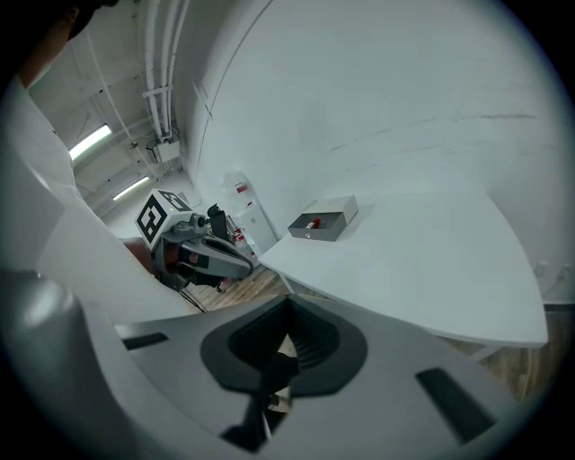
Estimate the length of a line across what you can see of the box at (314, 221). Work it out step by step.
True size ≈ 27.4 cm
Endpoints: (291, 225), (353, 217)
Apparent size = √((353 - 291)² + (225 - 217)²) = 63 px
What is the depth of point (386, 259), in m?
0.30
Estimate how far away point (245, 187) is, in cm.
117.3
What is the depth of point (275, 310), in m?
0.09
